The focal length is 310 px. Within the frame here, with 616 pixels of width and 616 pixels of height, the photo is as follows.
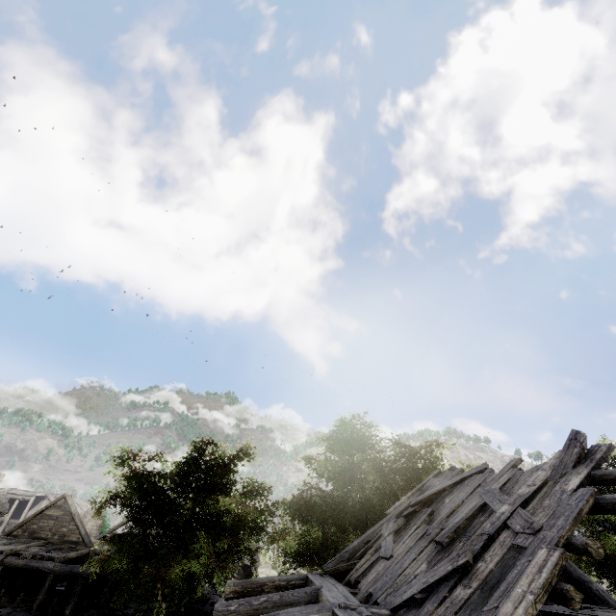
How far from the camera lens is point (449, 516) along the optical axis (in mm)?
7199

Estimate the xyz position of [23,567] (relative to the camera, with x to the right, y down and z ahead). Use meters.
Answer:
(-18.34, 16.73, 19.86)

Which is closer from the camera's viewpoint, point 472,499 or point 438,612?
point 438,612

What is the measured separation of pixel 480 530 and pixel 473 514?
0.62 meters

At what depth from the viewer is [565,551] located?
152 inches

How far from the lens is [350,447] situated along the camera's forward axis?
16.8 metres

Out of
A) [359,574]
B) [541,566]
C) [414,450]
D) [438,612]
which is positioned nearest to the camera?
[541,566]

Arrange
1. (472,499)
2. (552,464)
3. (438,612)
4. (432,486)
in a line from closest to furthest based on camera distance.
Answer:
1. (438,612)
2. (552,464)
3. (472,499)
4. (432,486)

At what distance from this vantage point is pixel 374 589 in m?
6.61

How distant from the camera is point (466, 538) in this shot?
5.91m

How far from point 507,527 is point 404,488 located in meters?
10.5

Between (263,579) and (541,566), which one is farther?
(263,579)

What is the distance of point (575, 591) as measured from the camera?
3.57 metres

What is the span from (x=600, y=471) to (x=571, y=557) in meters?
19.5

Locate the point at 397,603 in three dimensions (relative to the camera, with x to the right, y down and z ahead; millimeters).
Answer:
(1569, 5161, 5371)

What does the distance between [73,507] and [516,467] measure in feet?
102

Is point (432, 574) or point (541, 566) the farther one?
point (432, 574)

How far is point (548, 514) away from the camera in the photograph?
4.86 m

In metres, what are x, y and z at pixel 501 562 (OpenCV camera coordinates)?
(2.93, 3.85, 4.66)

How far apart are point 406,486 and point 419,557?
428 inches

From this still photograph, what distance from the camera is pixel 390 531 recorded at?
8609mm

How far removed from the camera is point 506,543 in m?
4.93

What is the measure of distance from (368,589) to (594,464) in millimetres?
5261
